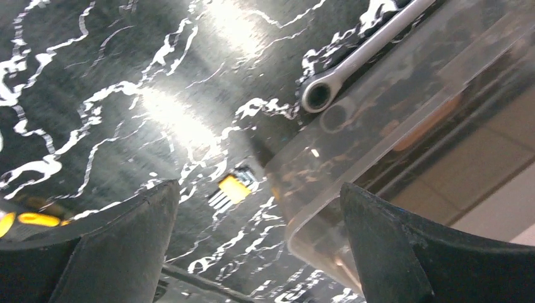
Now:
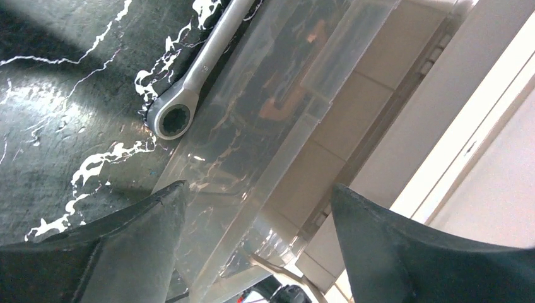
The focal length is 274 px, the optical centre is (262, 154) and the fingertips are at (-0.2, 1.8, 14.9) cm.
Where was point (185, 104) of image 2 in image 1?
[330, 86]
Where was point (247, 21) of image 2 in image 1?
[394, 43]
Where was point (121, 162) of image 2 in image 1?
[269, 116]
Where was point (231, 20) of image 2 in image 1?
[382, 37]
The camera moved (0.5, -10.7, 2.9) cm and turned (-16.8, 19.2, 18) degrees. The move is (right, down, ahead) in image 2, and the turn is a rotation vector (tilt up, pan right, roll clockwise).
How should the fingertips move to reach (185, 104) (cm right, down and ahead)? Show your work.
Same point in image 1: (330, 86)
Lens distortion: small
Without the rotation = (330, 86) rotated by (16.8, -19.2, -18) degrees = (199, -12)
Shift in y = -12 - 104 = -116 px
Pixels from centre = -12 - 154 = -166 px
Depth = (focal length · move down - pixels from centre · move ahead) / shift = (274 · (-10.7) - (-166) · 2.9) / (-116) = (-2931.8 - (-481.4)) / (-116) = -2450.4 / (-116) = 21.1 cm
Right of the camera = (x - centre x) · depth / focal length = (185 - 262) · 21.1 / 274 = -5.9 cm
Down from the camera = (y - centre y) · depth / focal length = (104 - 154) · 21.1 / 274 = -3.9 cm
From the fingertips = (right, down, depth) - fingertips = (-5.9, -3.9, 21.1) - (-0.2, 1.8, 14.9) = (-5.7, -5.7, 6.2) cm
Between the fingers? no
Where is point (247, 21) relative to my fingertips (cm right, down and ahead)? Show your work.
Same point in image 1: (394, 43)
Lens distortion: small
Without the rotation = (394, 43) rotated by (16.8, -19.2, -18) degrees = (252, -78)
Shift in y = -78 - 21 = -99 px
Pixels from centre = -78 - 154 = -232 px
Depth = (focal length · move down - pixels from centre · move ahead) / shift = (274 · (-10.7) - (-232) · 2.9) / (-99) = (-2931.8 - (-672.8)) / (-99) = -2259 / (-99) = 22.8 cm
Right of the camera = (x - centre x) · depth / focal length = (247 - 262) · 22.8 / 274 = -1.2 cm
Down from the camera = (y - centre y) · depth / focal length = (21 - 154) · 22.8 / 274 = -11.1 cm
From the fingertips = (right, down, depth) - fingertips = (-1.2, -11.1, 22.8) - (-0.2, 1.8, 14.9) = (-1.0, -12.9, 7.9) cm
Between the fingers? no
